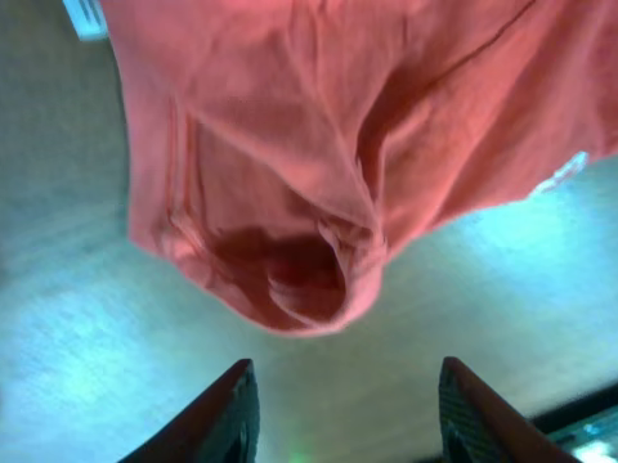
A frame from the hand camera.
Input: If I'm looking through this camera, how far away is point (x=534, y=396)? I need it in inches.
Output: 13.9 inches
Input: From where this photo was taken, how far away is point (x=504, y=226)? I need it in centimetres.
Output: 23.7 centimetres
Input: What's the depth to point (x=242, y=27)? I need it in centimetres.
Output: 15.8 centimetres
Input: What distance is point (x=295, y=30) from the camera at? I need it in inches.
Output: 6.3 inches
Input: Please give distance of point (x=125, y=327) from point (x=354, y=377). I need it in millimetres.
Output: 148 millimetres
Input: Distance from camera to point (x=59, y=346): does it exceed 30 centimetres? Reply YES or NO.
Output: NO
